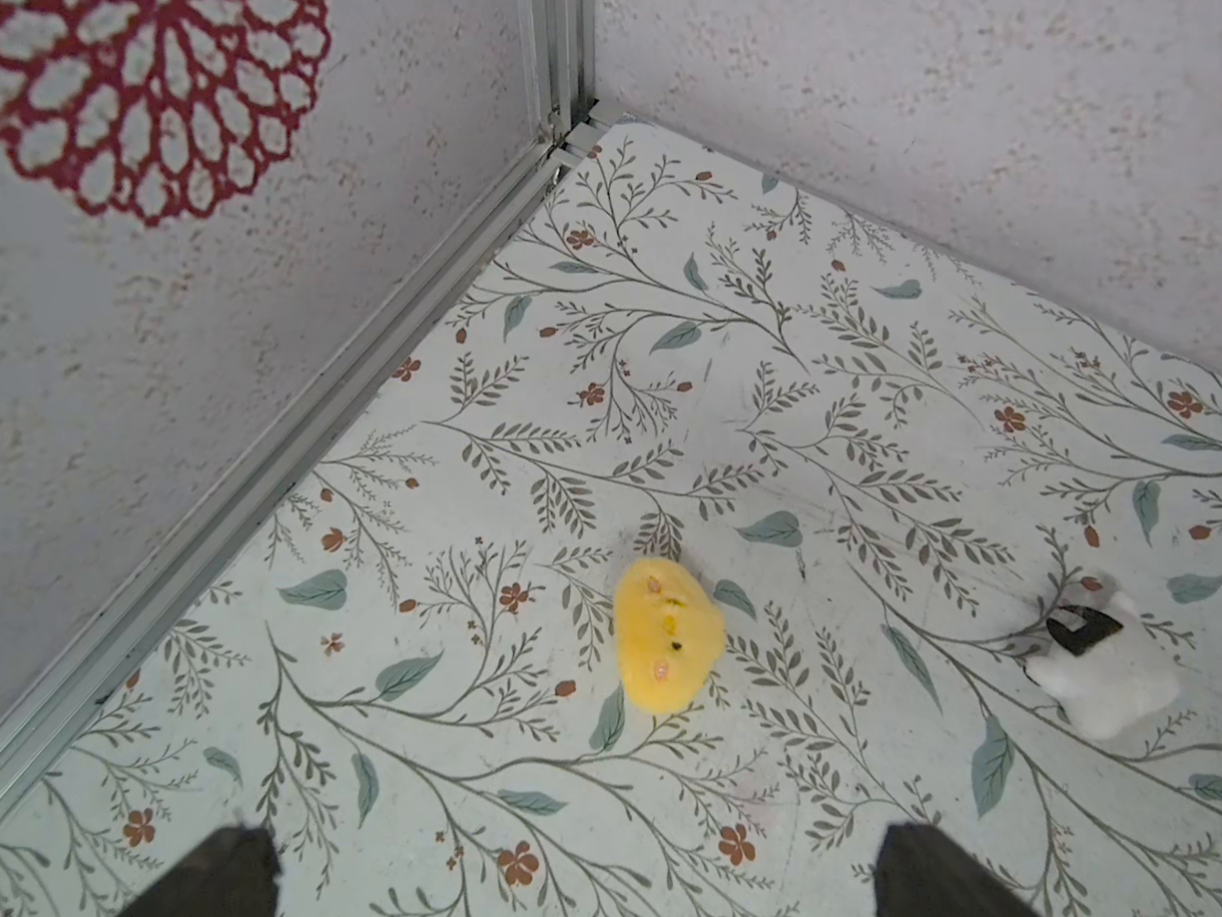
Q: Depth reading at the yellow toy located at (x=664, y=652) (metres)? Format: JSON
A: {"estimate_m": 0.282}
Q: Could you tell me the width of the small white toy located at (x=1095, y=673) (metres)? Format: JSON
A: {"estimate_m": 0.046}
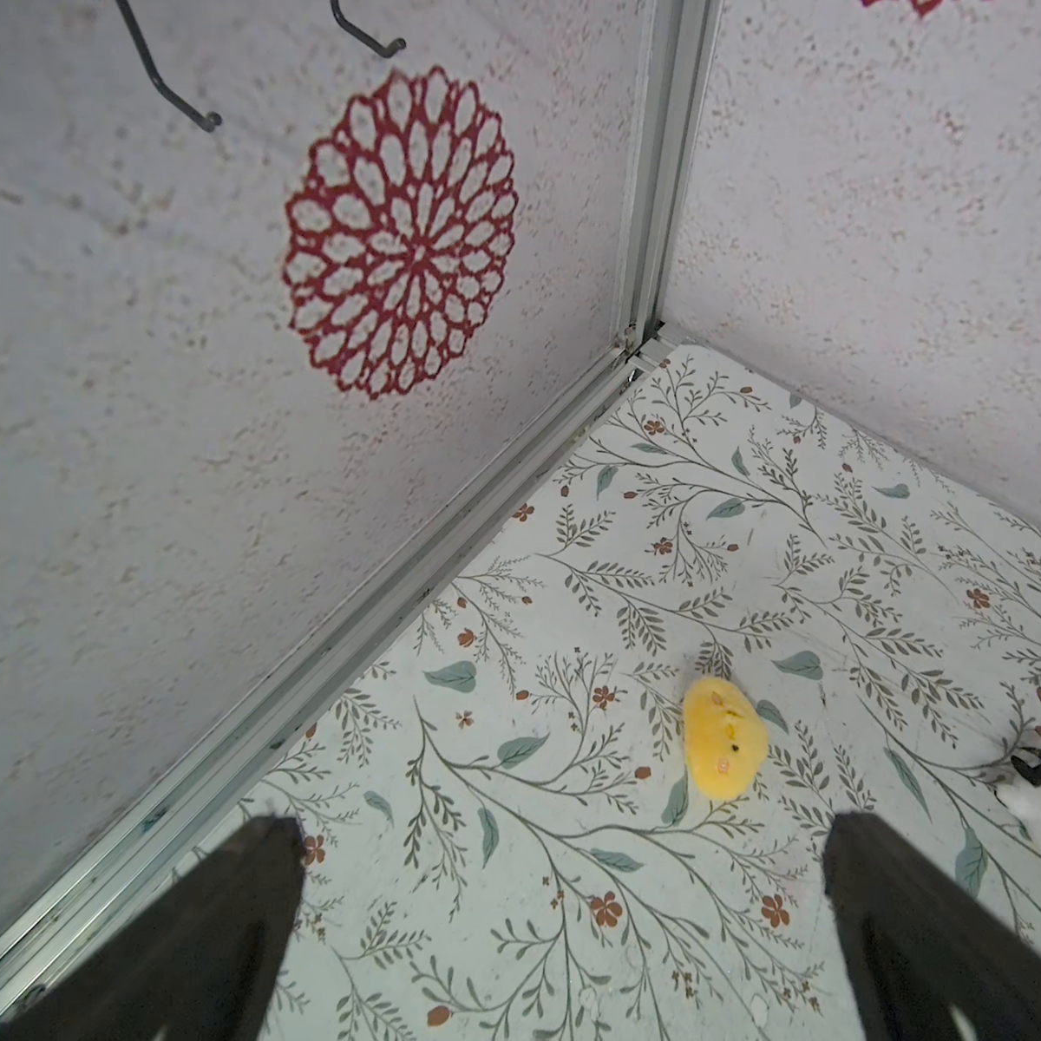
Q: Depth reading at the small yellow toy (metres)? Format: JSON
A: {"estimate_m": 0.327}
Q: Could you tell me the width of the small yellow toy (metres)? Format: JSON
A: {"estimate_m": 0.047}
